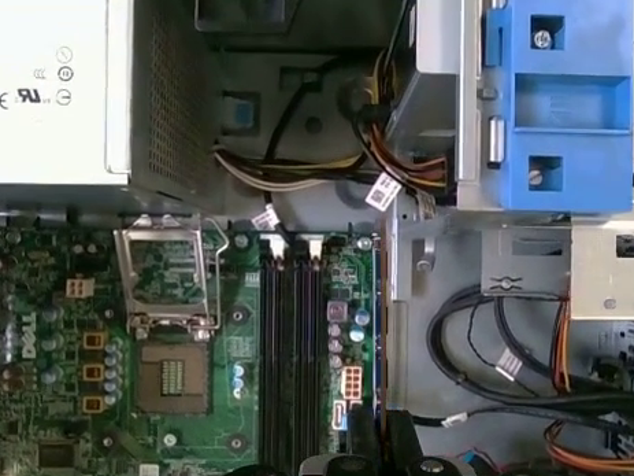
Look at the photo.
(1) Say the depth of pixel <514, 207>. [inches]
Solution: 6.4
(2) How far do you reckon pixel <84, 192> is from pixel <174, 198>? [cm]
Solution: 3.7
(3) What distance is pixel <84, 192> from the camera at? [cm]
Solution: 20.9
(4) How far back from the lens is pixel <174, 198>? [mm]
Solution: 233
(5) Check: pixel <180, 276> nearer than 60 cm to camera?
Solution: Yes.
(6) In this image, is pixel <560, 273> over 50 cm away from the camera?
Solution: No.
